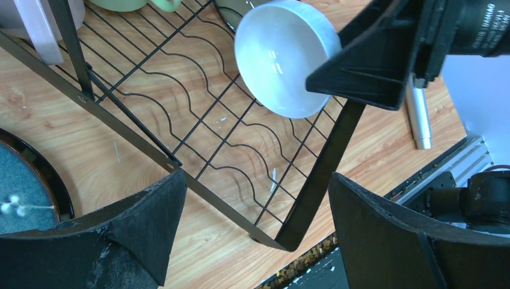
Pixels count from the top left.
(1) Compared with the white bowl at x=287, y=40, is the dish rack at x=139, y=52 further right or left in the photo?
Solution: left
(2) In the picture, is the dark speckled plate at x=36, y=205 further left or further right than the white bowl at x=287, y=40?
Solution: left
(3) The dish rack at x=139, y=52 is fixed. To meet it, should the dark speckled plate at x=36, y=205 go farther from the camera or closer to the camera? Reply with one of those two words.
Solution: farther
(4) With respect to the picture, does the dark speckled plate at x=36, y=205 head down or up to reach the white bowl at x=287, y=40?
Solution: up
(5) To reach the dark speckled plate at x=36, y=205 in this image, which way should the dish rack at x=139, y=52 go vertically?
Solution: down
